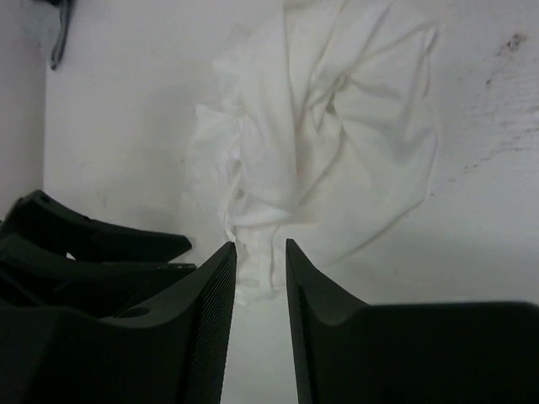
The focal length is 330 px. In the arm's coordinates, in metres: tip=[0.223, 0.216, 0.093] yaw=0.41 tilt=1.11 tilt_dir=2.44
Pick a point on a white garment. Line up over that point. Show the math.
White garment: at (315, 155)
Where the gripper would land: (347, 239)
Offset right in the picture: about -0.020 m
Offset up in the picture: about 0.055 m
Picture right, in the arm's axes = (cos(yaw), sin(yaw)) = (cos(0.41), sin(0.41)) = (0.917, 0.399)
Picture up, in the arm's axes = (-sin(yaw), cos(yaw)) = (-0.399, 0.917)
Move = offset right * picture right + offset up * picture up = -0.020 * (0.917, 0.399) + 0.055 * (-0.399, 0.917) = (-0.040, 0.042) m
New position = tip + move = (0.223, 0.216) + (-0.040, 0.042) = (0.183, 0.258) m
Length of the move = sqrt((-0.040)^2 + 0.042^2) = 0.058 m
Lined up before moving (within 0.02 m)? 0.058 >= 0.02, so no
